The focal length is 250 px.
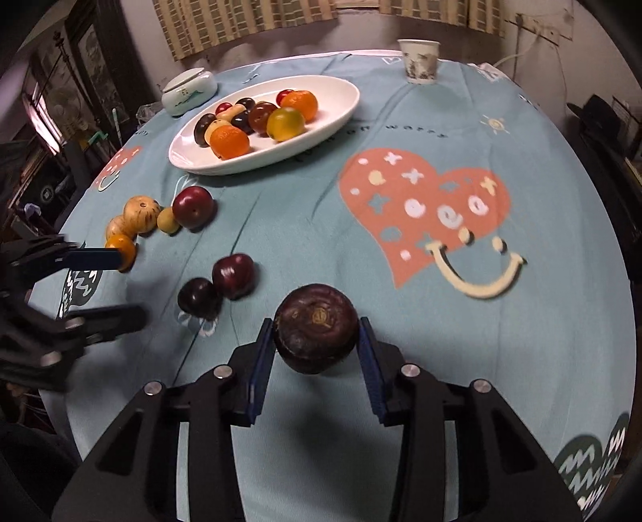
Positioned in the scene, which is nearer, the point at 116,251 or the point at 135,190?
the point at 116,251

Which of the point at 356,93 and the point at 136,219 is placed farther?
the point at 356,93

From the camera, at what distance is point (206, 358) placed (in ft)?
0.488

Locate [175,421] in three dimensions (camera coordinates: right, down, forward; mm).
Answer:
(-48, 53, 60)

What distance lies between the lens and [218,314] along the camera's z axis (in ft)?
0.543

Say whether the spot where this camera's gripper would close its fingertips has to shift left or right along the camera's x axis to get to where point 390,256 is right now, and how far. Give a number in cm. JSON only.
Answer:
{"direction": "right", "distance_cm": 4.9}

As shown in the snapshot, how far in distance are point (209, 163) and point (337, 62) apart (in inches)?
15.24

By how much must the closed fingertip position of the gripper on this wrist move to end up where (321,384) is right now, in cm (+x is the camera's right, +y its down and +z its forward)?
(0.1, 3.4, 0.2)

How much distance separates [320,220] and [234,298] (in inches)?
3.46

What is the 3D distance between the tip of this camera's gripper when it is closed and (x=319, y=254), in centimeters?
6.2

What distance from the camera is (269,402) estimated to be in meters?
0.129

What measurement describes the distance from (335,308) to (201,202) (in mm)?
159

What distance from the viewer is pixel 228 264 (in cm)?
15.9

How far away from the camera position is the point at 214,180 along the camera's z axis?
24.2cm

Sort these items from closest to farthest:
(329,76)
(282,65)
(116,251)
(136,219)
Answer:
1. (116,251)
2. (136,219)
3. (329,76)
4. (282,65)

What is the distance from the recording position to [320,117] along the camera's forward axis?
267 mm

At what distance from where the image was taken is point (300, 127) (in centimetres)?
23.0

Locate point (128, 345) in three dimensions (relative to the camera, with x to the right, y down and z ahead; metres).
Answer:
(-0.166, 0.073, 0.160)

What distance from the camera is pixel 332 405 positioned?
123mm

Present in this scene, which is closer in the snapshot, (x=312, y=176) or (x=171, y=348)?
(x=171, y=348)

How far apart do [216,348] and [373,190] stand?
0.561 feet

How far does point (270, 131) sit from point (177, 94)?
1.188 feet

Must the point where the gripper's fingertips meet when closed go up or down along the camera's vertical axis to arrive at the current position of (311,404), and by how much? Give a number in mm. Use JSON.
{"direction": "down", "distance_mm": 45}

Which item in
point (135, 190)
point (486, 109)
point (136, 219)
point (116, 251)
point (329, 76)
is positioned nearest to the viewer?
point (116, 251)

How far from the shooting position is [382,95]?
291 millimetres

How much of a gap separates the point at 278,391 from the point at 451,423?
4.14 inches

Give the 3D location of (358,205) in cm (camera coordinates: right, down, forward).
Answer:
(3.2, -4.5, 19.0)
